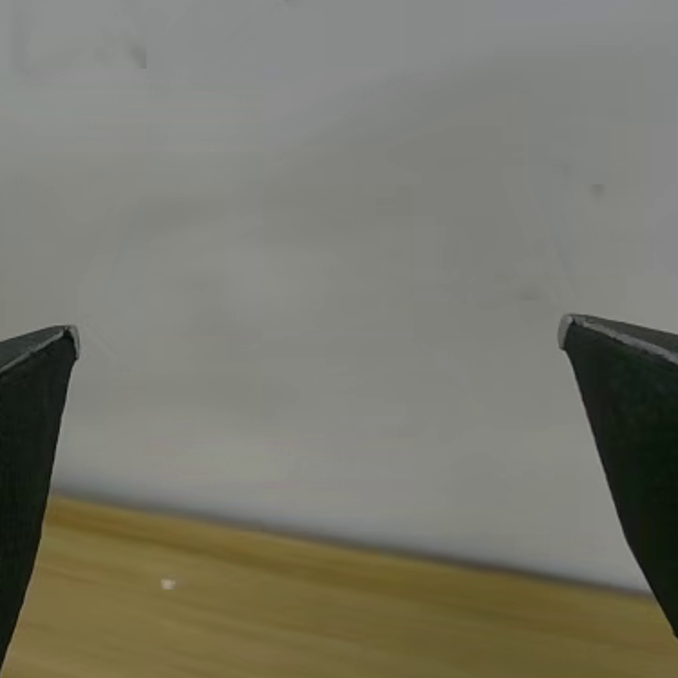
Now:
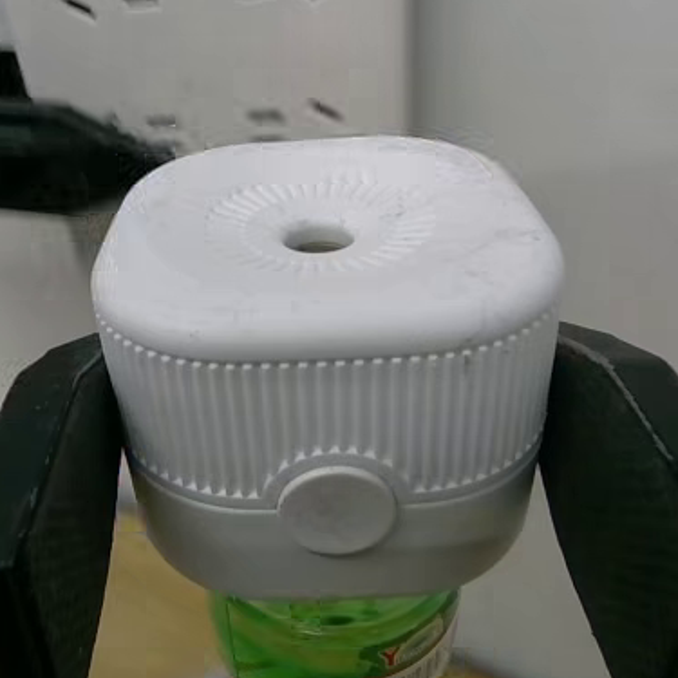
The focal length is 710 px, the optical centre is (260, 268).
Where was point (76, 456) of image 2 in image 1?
on the gripper
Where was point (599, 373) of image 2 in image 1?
on the gripper
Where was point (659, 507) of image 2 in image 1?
on the gripper
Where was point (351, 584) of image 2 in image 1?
moved
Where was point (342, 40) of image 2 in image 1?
out of view
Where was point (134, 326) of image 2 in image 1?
moved
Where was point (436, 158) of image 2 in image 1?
out of view
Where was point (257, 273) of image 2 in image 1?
out of view
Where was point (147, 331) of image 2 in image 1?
out of view
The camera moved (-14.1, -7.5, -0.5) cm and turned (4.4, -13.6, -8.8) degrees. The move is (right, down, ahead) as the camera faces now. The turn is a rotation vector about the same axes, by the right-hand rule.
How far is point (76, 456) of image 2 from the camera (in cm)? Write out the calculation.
Match in image 1: it moves with the camera, so can't triangulate
Estimated depth ≈ 7.4 cm
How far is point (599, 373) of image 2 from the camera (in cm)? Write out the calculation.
Match in image 1: it moves with the camera, so can't triangulate
Estimated depth ≈ 7.9 cm
